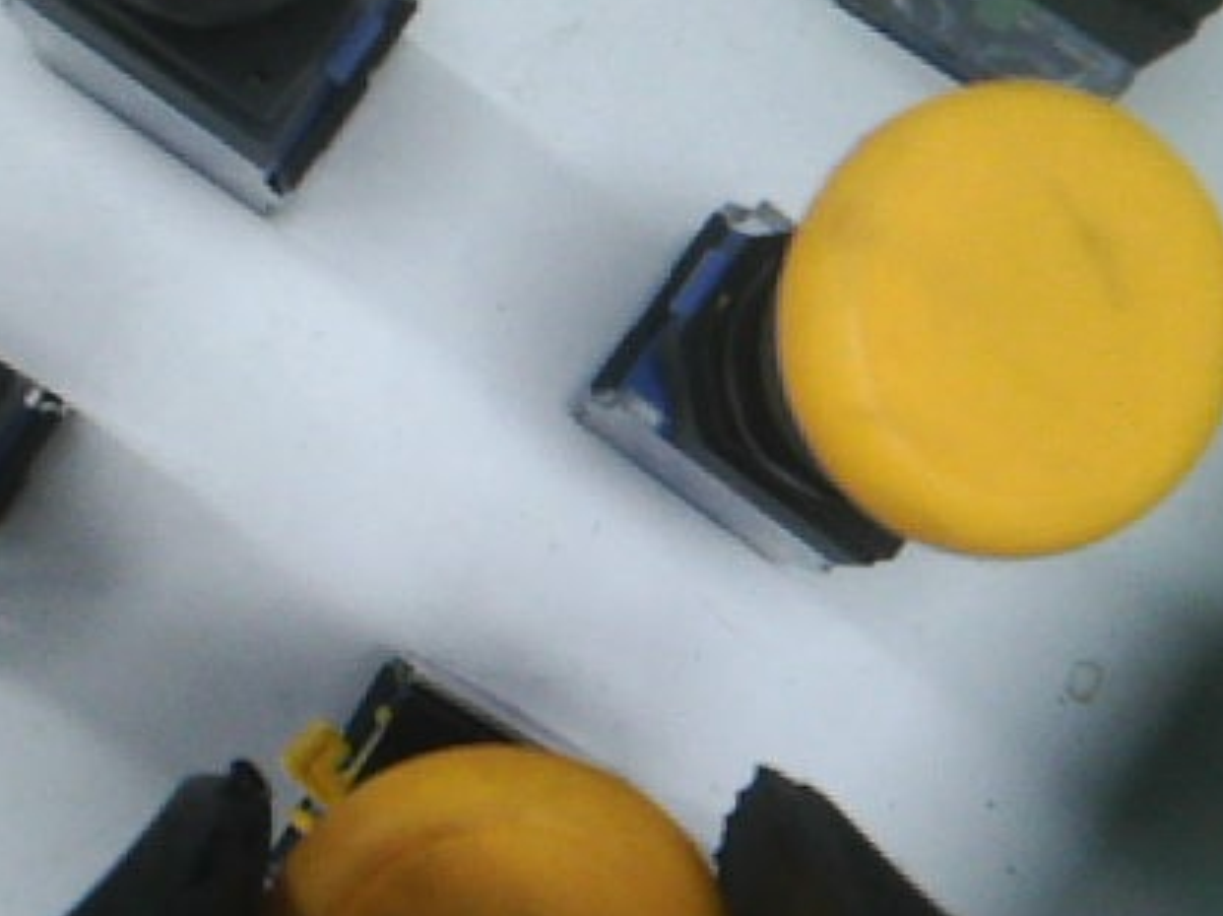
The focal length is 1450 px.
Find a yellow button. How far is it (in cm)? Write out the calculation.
Position in the image: (1011, 305)
Opposite edges: (1010, 84), (1010, 554)
Span in pixels = 554 - 84 = 470 px
Real span: about 3.8 cm
Depth = focal length * real span / span in pixels = 1450 * 3.8 / 470 = 11.7 cm
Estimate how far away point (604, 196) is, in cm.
18.9
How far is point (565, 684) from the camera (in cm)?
18.9
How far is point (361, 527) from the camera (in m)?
0.18
